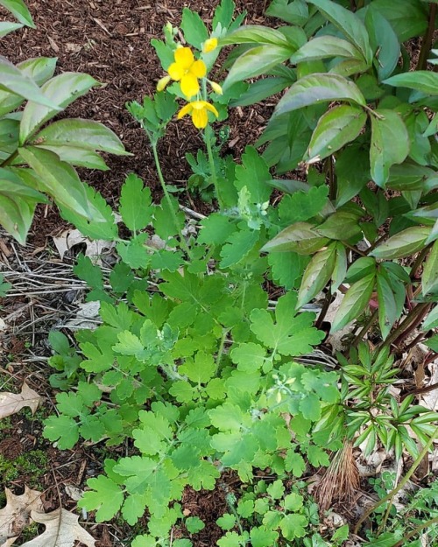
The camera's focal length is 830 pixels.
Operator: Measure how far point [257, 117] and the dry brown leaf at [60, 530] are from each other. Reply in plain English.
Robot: The Euclidean distance from point [257, 117] to the dry brown leaf at [60, 530] measures 72.0 cm.
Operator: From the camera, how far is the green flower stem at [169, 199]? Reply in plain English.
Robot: The distance from the camera to the green flower stem at [169, 199] is 99.1 cm.
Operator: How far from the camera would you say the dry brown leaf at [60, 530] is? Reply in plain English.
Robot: The dry brown leaf at [60, 530] lies at roughly 108.9 cm from the camera.
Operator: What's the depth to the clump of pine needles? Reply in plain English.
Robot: The depth of the clump of pine needles is 115.3 cm.
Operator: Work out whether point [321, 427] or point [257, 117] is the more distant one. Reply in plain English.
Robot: Measured from the camera, the farther of point [321, 427] and point [257, 117] is point [257, 117].
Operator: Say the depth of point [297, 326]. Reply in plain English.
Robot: The depth of point [297, 326] is 98.8 cm.
